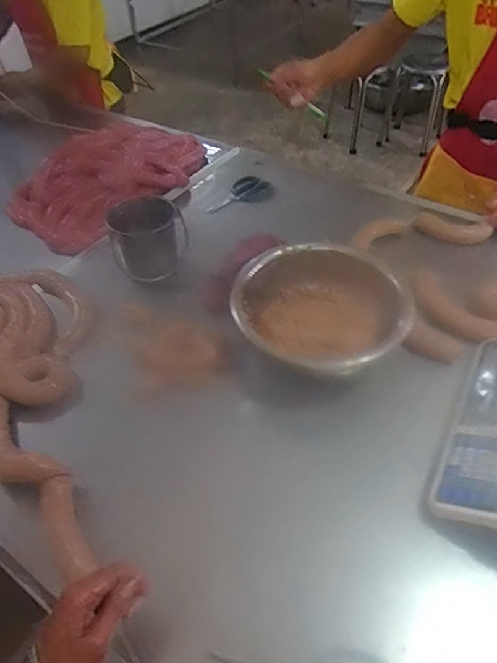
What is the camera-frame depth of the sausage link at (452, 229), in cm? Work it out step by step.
Edge pixels: (412, 224), (492, 234)
Real size across the line of sight ~ 18.0 cm
Size in the image = sqrt((492 - 412)**2 + (234 - 224)**2) = 81 px
Focal length ~ 460 px
Depth = focal length * real size / size in the image = 460 * 18.0 / 81 = 102.2 cm
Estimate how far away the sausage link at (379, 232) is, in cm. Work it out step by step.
Edge pixels: (353, 246), (403, 220)
Real size across the line of sight ~ 12.8 cm
Size in the image = sqrt((403 - 353)**2 + (246 - 220)**2) = 56 px
Depth = focal length * real size / size in the image = 460 * 12.8 / 56 = 105.1 cm
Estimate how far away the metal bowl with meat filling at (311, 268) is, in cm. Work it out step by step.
Edge pixels: (229, 309), (416, 310)
Real size across the line of sight ~ 33.6 cm
Size in the image = sqrt((416 - 229)**2 + (310 - 309)**2) = 187 px
Depth = focal length * real size / size in the image = 460 * 33.6 / 187 = 82.7 cm
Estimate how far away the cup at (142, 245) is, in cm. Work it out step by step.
Edge pixels: (148, 195), (148, 284)
Real size across the line of sight ~ 18.6 cm
Size in the image = 284 - 195 = 89 px
Depth = focal length * real size / size in the image = 460 * 18.6 / 89 = 96.1 cm
